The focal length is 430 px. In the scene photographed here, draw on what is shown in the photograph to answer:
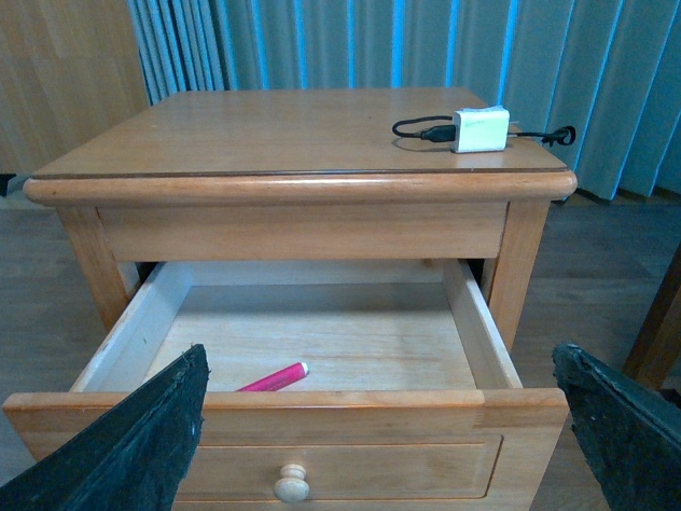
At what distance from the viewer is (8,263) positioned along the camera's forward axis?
127.1 centimetres

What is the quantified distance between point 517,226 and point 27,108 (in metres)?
1.773

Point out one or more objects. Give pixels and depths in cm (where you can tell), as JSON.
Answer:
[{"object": "pink marker", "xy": [274, 376], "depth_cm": 41.9}, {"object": "open drawer", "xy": [352, 401], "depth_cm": 27.7}, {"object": "black cable", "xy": [440, 134]}]

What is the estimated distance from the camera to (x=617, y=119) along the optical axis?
1535 mm

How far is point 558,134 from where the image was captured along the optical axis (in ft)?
1.512

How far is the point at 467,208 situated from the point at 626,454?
0.332 m

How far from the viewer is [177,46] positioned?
1302mm

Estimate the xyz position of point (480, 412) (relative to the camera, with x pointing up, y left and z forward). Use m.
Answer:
(-0.103, -0.091, 0.278)

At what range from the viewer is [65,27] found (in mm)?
1366

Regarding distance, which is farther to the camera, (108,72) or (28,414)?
(108,72)

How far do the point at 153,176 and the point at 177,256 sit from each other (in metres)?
0.085

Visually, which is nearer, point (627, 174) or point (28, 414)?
point (28, 414)

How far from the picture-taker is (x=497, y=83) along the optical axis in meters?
1.445

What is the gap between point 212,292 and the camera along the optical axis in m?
0.554

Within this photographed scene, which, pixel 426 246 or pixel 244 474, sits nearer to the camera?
pixel 244 474

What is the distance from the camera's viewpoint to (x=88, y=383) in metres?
0.335

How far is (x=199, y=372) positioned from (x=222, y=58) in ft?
4.787

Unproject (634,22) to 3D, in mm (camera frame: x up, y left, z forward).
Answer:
(764, -961, 1398)
